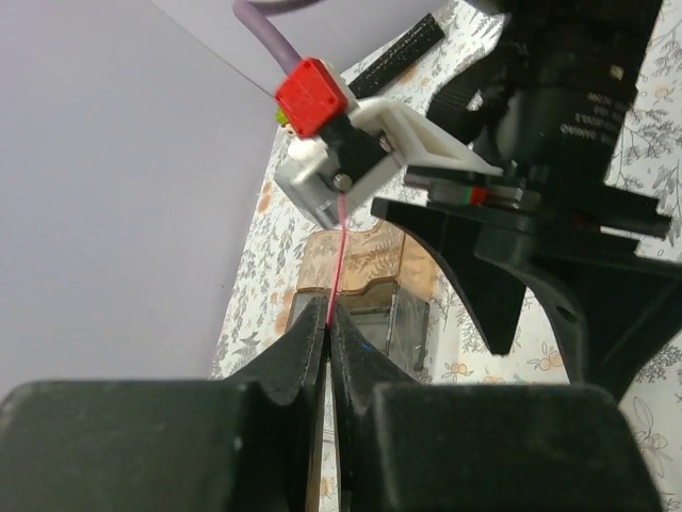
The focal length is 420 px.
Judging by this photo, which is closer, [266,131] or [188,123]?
[188,123]

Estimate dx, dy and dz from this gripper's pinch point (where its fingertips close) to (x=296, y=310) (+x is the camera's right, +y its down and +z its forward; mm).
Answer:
(-42, 44, 357)

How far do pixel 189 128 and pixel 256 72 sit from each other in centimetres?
21.9

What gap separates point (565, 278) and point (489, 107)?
77 millimetres

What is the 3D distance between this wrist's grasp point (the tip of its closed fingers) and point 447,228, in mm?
98

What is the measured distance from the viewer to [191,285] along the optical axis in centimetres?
74.1

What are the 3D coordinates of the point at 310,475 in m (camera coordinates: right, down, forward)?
(-0.003, 0.034, 0.065)

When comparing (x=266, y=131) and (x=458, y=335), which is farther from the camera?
(x=266, y=131)

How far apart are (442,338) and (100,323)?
506 mm

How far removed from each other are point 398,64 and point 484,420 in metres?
0.691

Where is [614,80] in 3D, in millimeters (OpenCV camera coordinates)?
(105, -67, 154)

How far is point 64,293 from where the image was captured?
0.601m

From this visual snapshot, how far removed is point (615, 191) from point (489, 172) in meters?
0.048

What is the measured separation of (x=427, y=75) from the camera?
2.010ft

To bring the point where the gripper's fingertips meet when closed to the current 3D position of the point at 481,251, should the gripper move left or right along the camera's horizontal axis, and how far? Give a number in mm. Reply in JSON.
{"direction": "right", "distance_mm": 52}

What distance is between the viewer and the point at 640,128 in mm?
362

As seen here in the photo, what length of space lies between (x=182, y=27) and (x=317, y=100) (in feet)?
2.833

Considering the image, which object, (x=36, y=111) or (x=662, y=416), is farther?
(x=36, y=111)

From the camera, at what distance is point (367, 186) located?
0.143 metres

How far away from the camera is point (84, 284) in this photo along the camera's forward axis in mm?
621

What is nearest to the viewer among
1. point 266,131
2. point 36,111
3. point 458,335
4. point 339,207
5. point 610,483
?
point 610,483

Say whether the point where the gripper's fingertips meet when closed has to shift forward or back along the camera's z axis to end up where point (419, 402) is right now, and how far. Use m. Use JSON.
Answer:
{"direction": "back", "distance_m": 0.116}

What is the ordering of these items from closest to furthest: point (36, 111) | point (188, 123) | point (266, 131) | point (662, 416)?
1. point (662, 416)
2. point (36, 111)
3. point (188, 123)
4. point (266, 131)

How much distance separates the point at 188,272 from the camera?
742 millimetres

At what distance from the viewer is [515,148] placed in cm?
16.5

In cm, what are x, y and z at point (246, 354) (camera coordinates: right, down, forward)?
(-13.6, 15.0, 66.0)

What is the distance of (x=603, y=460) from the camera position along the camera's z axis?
3.0cm
